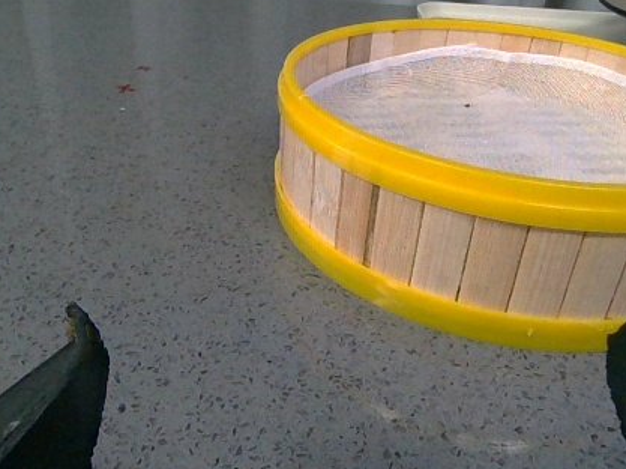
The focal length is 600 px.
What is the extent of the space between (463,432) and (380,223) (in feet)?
0.247

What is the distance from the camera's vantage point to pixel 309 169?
0.237 metres

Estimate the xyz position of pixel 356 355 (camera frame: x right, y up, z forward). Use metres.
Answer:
(0.015, -0.042, 0.211)

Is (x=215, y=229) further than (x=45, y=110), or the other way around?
(x=45, y=110)

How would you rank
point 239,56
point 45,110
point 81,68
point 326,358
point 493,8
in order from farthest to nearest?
point 493,8 > point 239,56 > point 81,68 > point 45,110 > point 326,358

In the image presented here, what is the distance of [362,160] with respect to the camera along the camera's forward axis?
8.26 inches

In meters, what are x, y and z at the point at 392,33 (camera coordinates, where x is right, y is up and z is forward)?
(0.047, 0.118, 0.352)

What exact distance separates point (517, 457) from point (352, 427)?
0.049 meters

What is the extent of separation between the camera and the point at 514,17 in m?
0.673

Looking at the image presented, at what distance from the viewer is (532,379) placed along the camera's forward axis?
207 millimetres

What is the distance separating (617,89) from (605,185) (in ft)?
0.596

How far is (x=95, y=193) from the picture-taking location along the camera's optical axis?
29.5 cm

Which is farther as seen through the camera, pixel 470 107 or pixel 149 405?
pixel 470 107

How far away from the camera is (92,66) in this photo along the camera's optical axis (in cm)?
46.1

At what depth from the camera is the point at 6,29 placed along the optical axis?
0.544 meters

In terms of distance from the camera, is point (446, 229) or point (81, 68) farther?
point (81, 68)

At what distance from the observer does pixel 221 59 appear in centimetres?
49.5

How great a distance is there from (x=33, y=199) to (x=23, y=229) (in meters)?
0.028

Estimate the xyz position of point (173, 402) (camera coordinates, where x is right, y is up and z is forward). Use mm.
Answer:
(-44, -52, 188)

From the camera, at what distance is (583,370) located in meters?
0.213

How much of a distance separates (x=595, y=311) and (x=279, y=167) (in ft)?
0.469

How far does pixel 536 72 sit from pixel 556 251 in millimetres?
205

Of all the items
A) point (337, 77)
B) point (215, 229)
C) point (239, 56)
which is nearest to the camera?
point (215, 229)
